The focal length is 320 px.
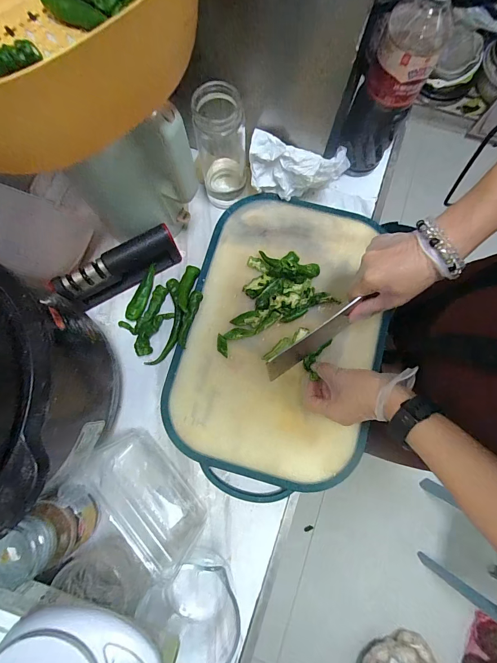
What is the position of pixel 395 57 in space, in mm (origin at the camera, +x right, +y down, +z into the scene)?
(173, -323, 380)

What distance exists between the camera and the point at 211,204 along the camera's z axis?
557 millimetres

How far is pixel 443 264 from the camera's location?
33.5cm

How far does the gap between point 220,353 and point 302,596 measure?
47.75 inches

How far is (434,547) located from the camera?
3.902 ft

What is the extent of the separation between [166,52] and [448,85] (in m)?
1.57

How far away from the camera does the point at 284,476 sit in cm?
45.9

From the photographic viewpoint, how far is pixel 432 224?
337 millimetres

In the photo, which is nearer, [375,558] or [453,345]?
[453,345]

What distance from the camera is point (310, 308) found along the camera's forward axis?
0.50 meters

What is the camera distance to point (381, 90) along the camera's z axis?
424 millimetres

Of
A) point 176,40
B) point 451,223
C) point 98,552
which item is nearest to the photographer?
point 176,40

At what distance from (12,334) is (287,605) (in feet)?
4.38

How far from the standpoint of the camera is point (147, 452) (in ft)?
1.58

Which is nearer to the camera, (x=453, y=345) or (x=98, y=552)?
(x=453, y=345)

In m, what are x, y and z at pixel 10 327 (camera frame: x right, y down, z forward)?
(-0.212, -0.003, 0.288)

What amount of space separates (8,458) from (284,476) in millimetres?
332

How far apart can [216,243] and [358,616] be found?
4.641 ft

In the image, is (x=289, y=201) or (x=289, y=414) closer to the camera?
(x=289, y=414)

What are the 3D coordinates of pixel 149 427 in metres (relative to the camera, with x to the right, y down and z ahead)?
(-0.150, 0.146, 0.490)

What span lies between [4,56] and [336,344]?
1.603ft

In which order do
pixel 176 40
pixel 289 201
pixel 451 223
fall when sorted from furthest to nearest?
1. pixel 289 201
2. pixel 451 223
3. pixel 176 40

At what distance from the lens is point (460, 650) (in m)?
1.07
